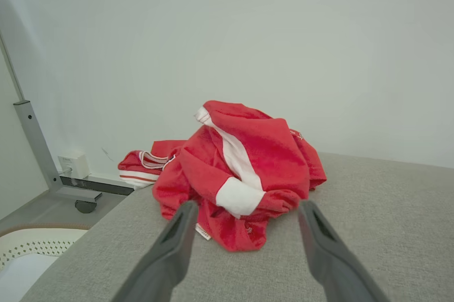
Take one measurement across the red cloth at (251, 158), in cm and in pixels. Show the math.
Physical span ≈ 15.2 cm
Edge pixels: (201, 227), (281, 118)
Span in pixels = √((281 - 201)² + (227 - 118)²) = 135 px
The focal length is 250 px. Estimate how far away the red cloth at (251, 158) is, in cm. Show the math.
Distance = focal length × physical span / span in pixels = 250 × 15.2 / 135 = 28.1 cm
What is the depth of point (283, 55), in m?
0.59
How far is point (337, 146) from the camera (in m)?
0.67
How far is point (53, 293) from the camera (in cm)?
20.6
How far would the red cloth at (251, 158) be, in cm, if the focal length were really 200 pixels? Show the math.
Distance = focal length × physical span / span in pixels = 200 × 15.2 / 135 = 22.5 cm
